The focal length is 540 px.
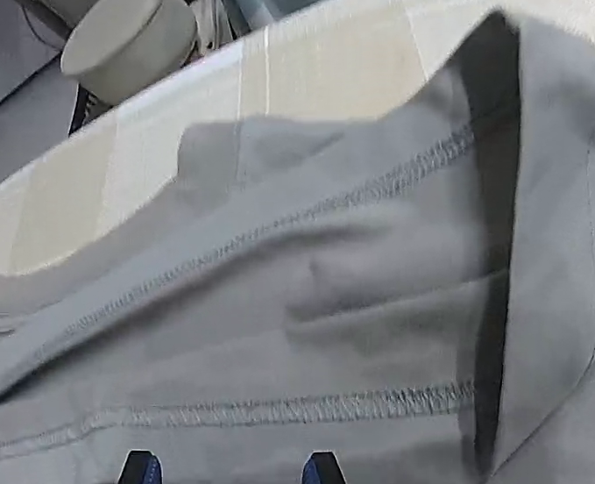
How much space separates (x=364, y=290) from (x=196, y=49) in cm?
116.8

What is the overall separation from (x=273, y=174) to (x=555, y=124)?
0.310ft

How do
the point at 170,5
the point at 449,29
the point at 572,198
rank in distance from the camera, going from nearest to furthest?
1. the point at 572,198
2. the point at 449,29
3. the point at 170,5

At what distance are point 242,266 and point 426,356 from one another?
6.5 cm

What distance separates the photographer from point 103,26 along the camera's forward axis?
3.634 ft

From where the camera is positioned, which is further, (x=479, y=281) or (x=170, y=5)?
(x=170, y=5)

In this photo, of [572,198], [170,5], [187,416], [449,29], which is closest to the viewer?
[572,198]

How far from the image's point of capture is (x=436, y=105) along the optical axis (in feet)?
0.480

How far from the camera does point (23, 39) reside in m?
1.586

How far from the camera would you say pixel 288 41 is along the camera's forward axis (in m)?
0.232

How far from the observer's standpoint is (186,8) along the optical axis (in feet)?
3.770

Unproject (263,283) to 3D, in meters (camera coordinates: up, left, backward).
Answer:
(-0.012, 0.010, -0.158)

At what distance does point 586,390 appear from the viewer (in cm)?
10.2

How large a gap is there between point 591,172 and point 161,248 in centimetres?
13.6

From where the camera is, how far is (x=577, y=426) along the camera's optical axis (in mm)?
102

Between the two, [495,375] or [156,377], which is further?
[156,377]

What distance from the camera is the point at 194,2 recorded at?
1290 millimetres

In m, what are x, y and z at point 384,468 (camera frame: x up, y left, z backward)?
(-0.051, -0.021, -0.115)

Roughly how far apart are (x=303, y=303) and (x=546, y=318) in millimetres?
71

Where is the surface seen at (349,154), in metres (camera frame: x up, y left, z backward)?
(0.027, -0.016, -0.161)

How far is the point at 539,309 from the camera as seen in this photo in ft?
0.318

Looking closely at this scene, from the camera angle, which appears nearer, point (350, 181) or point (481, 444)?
point (481, 444)

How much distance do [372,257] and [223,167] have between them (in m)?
0.071
